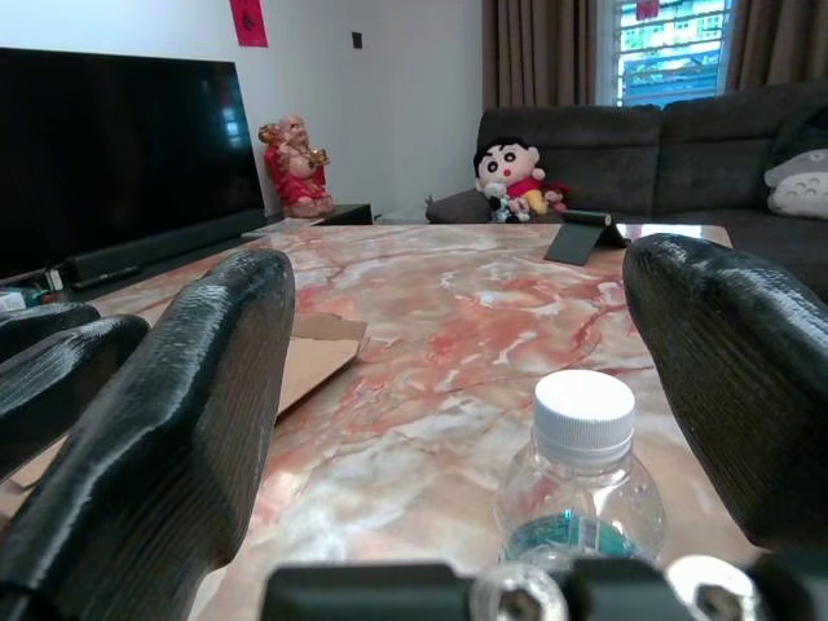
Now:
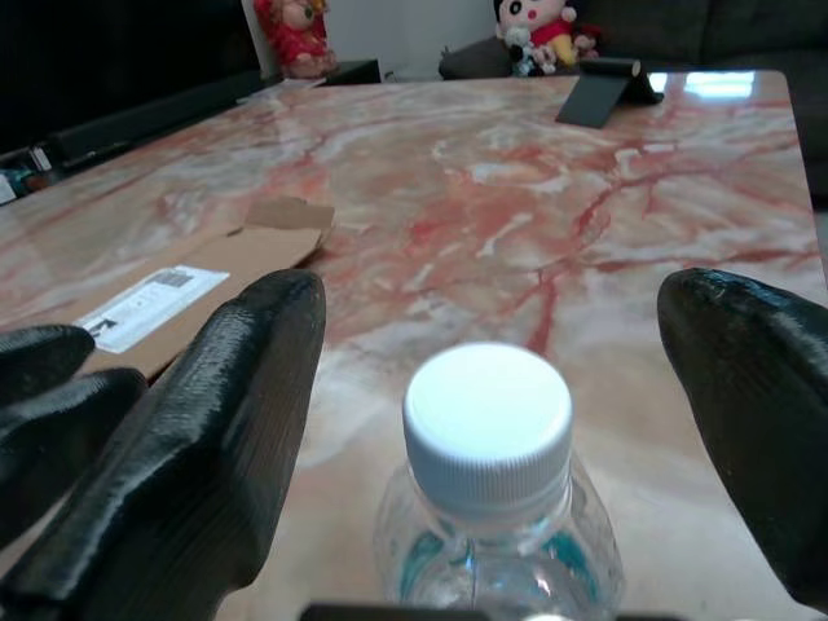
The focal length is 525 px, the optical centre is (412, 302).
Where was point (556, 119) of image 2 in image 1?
[545, 257]
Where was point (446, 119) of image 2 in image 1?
[449, 255]
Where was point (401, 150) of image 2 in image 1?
[413, 279]
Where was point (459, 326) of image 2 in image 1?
[488, 418]
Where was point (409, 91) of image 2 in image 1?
[412, 231]
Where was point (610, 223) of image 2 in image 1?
[601, 339]
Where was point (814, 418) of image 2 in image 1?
on the gripper
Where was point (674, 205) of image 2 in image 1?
hidden
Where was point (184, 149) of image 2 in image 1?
hidden
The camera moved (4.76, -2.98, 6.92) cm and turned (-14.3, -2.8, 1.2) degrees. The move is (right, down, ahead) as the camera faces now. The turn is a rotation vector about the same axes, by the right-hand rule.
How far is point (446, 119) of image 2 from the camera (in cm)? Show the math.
In image 1: (449, 255)
Lens distortion: small
With the camera's turn undone = (449, 255) rotated by (14.3, 2.8, -1.2) degrees = (475, 115)
Disparity in x = 475 − 446 = 29 px
Pixels from centre = 475 − 412 = 63 px
Depth = (focal length × move right − pixels from centre × move ahead) / disparity = (525 × 4.76 − 63 × 6.92) / 29 = (2499 − 435.96) / 29 = 2063.04 / 29 = 71.1 cm
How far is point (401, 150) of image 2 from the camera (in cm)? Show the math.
In image 1: (413, 279)
Lens distortion: small
With the camera's turn undone = (413, 279) rotated by (14.3, 2.8, -1.2) degrees = (437, 143)
Disparity in x = 437 − 401 = 36 px
Pixels from centre = 437 − 412 = 25 px
Depth = (focal length × move right − pixels from centre × move ahead) / disparity = (525 × 4.76 − 25 × 6.92) / 36 = (2499 − 173) / 36 = 2326 / 36 = 64.6 cm
